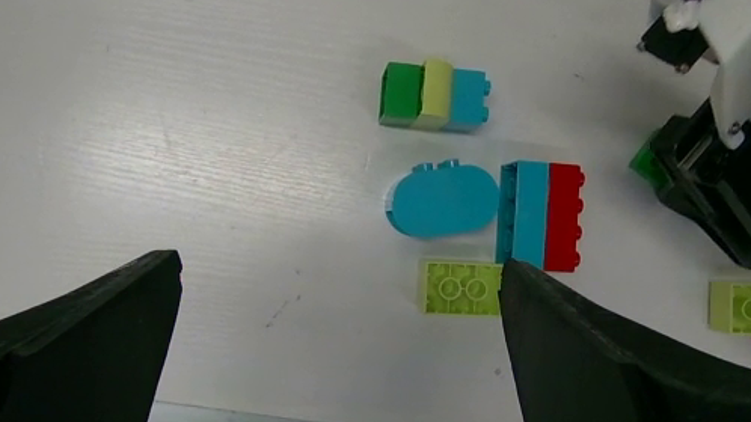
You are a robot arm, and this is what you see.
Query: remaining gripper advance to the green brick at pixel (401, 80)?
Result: About 7.3 inches.
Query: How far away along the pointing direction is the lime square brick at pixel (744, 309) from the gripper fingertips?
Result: About 3.9 inches.
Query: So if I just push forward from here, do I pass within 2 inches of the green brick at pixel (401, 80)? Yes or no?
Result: No.
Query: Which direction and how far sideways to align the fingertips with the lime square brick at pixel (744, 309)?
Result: 9.5 inches to the right.
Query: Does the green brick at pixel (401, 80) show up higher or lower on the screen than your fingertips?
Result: Higher.
